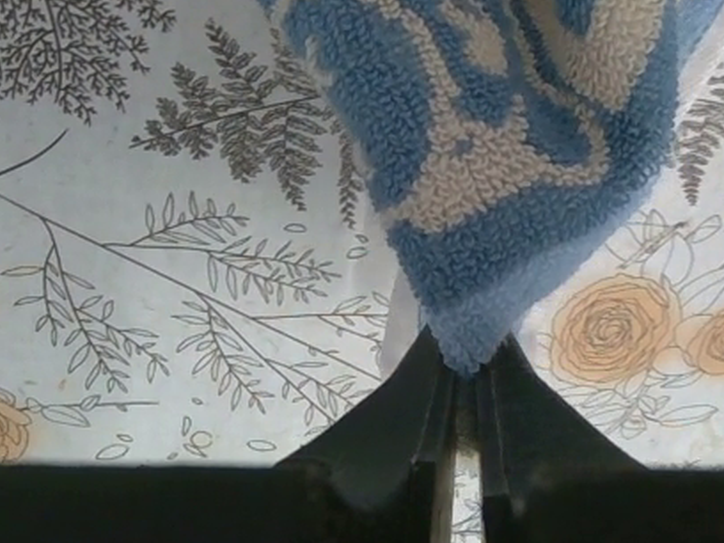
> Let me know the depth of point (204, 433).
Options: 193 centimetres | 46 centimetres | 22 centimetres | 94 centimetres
22 centimetres
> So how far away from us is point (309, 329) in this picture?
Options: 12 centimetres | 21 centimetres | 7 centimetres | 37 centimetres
21 centimetres
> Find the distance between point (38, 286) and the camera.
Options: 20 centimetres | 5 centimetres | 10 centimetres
20 centimetres
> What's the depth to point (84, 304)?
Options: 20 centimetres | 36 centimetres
20 centimetres
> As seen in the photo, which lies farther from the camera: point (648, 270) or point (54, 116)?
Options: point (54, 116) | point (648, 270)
point (648, 270)
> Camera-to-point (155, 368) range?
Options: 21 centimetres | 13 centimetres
21 centimetres
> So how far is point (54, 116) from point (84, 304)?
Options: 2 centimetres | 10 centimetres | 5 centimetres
5 centimetres
